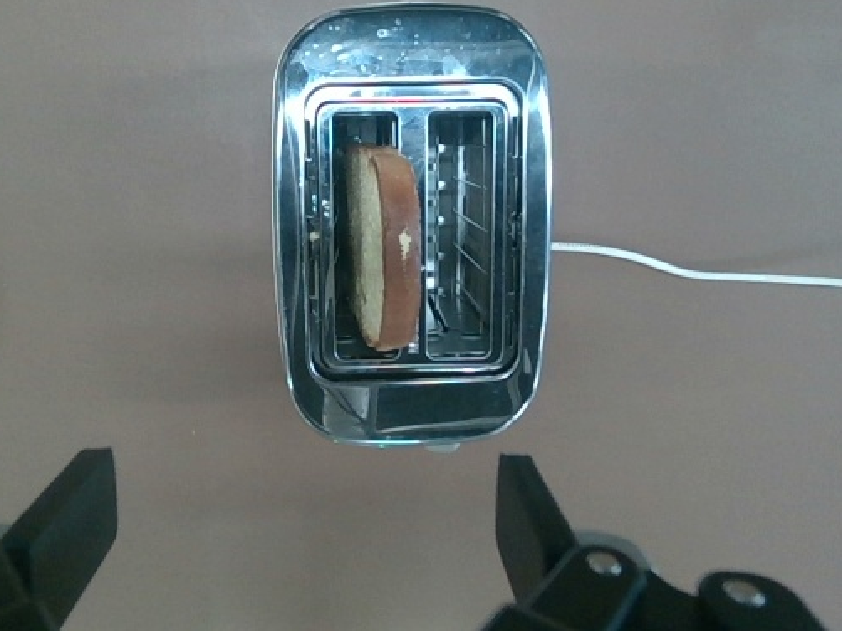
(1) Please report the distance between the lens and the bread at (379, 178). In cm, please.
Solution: about 31 centimeters
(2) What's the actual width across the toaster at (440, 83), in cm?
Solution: about 15 centimeters
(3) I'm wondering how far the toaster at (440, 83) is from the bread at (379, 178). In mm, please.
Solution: about 70 millimeters
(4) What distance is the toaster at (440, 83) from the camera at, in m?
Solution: about 0.34 meters
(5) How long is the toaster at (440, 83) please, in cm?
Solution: about 24 centimeters
